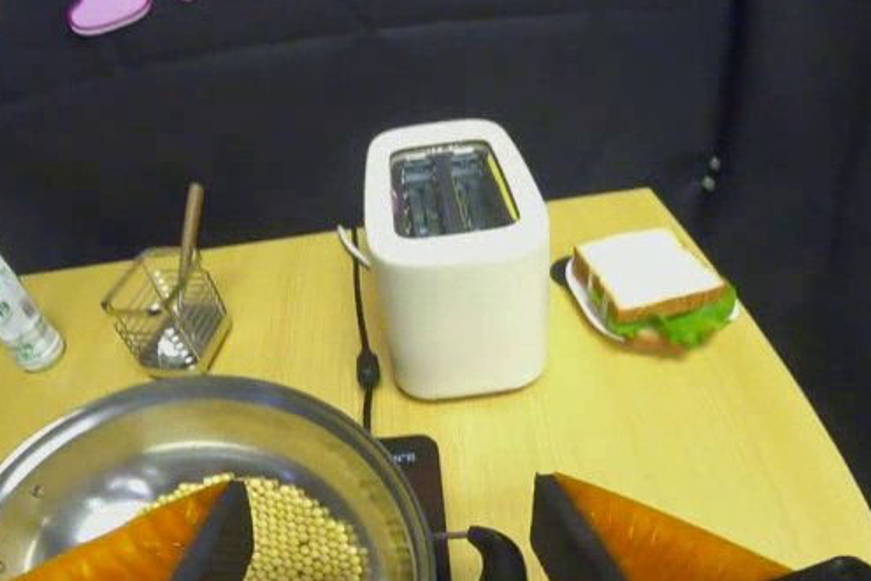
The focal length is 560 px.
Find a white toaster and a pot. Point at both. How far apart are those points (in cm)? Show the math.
White toaster: pixel (455, 208), depth ≈ 40.5 cm
Pot: pixel (158, 436), depth ≈ 30.0 cm
Gap in the image plane ≈ 24.5 cm
Depth gap = 40.5 − 30.0 = 10.5 cm
Total distance = √(gap in the image plane² + depth gap²) = √(24.5² + 10.5²) = 26.7 cm
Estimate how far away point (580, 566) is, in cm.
9.9
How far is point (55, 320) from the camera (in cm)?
64.1
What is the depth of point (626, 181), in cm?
86.7
